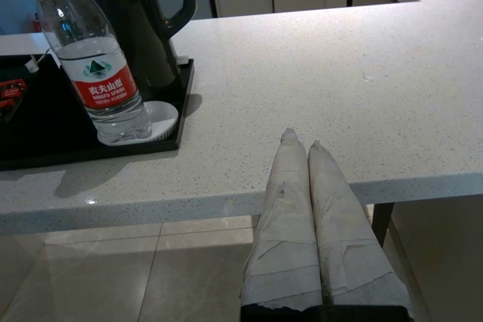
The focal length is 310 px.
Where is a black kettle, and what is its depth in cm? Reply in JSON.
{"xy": [144, 30], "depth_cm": 39.5}
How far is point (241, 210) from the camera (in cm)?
30.5
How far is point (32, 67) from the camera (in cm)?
37.1
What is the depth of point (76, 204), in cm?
30.4
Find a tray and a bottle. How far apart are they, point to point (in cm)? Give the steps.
Tray: pixel (48, 135), depth ≈ 38.0 cm
Bottle: pixel (77, 30), depth ≈ 28.5 cm
Offset across the image ≈ 13.1 cm
Depth offset = 38.0 − 28.5 = 9.5 cm
Distance = √(offset across the image² + depth offset²) = √(13.1² + 9.5²) = 16.2 cm
